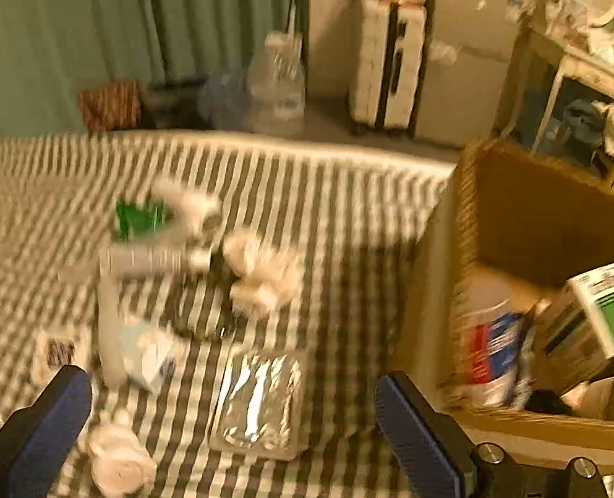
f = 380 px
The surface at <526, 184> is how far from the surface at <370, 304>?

about 191 mm

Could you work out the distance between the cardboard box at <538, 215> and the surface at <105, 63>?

about 1901 mm

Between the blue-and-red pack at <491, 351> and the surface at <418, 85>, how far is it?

about 1566 mm

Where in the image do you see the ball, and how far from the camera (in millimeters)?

not found

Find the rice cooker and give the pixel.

not in the image

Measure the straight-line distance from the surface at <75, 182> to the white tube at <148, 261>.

about 205 mm

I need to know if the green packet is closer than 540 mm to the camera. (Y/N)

Y

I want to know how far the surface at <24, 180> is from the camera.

about 450 mm

